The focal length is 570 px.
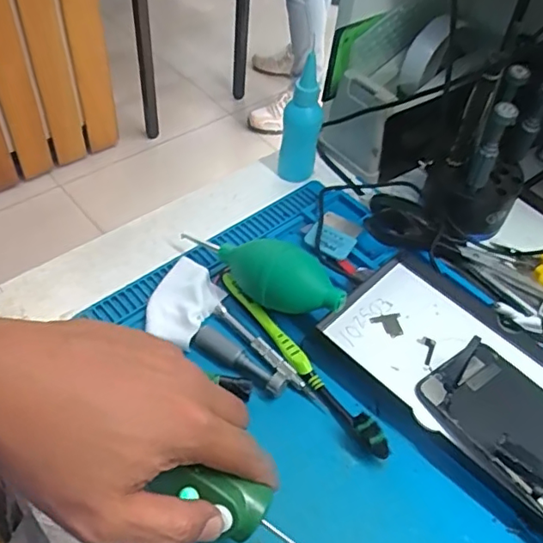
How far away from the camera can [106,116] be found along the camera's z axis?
1640mm

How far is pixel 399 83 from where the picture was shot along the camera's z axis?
0.55 metres

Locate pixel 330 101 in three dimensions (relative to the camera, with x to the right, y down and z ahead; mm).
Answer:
(58, -167, 560)

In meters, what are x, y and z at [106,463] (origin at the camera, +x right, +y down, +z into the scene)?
(-0.070, 0.082, 0.242)

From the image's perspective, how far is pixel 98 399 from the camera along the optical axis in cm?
24.6

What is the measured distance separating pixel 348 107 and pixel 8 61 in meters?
1.17

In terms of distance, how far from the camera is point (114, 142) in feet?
5.63

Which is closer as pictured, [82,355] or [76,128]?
[82,355]

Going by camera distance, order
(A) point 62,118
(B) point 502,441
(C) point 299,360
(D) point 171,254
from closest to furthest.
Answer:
1. (B) point 502,441
2. (C) point 299,360
3. (D) point 171,254
4. (A) point 62,118

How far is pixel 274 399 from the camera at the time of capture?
1.293ft

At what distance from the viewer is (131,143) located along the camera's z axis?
5.634ft

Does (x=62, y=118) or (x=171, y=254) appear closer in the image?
(x=171, y=254)

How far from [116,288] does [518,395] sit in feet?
1.01

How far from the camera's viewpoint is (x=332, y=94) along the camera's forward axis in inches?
21.63

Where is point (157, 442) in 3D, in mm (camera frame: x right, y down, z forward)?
(-50, 75, 250)

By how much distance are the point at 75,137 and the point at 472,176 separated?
1.40 meters

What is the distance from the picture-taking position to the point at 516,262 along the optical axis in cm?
49.0

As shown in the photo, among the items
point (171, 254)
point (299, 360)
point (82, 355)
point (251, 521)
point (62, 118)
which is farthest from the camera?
point (62, 118)

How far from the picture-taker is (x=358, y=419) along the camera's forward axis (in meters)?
0.37

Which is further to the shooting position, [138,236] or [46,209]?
[46,209]

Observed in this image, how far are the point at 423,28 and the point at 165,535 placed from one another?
0.48 m

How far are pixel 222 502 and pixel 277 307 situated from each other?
15.5 centimetres

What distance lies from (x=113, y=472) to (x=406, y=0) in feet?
1.57
